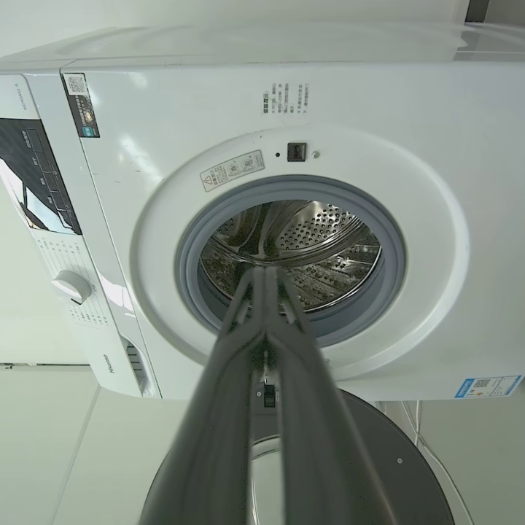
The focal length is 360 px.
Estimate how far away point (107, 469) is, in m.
1.32
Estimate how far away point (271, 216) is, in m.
0.92
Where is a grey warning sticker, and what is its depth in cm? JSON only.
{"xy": [242, 165], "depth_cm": 44.3}
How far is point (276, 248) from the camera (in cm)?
97.7
